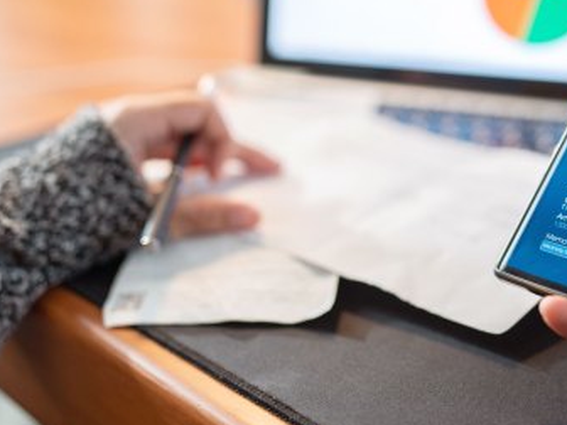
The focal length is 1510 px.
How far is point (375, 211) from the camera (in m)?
0.83
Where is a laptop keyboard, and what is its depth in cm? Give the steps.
Location: (481, 127)
Endpoints: (378, 112), (561, 137)
Size in the image = sqrt((561 - 378)^2 + (137 - 112)^2) = 185 px
Real size ≈ 11.7 cm
Depth = focal length * real size / size in the image = 1510 * 11.7 / 185 = 95.5 cm
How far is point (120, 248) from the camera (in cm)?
78.7
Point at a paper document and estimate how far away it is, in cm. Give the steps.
Location: (390, 203)
Endpoints: (221, 108), (535, 297)
Size in the image = sqrt((535 - 221)^2 + (297 - 108)^2) = 366 px
Real size ≈ 20.4 cm
Depth = focal length * real size / size in the image = 1510 * 20.4 / 366 = 84.2 cm
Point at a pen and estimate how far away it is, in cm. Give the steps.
Location: (166, 199)
Endpoints: (147, 250), (191, 134)
Size in the image = sqrt((191 - 147)^2 + (250 - 134)^2) = 124 px
Real size ≈ 6.5 cm
Depth = focal length * real size / size in the image = 1510 * 6.5 / 124 = 79.2 cm
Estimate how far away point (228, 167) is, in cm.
89.4
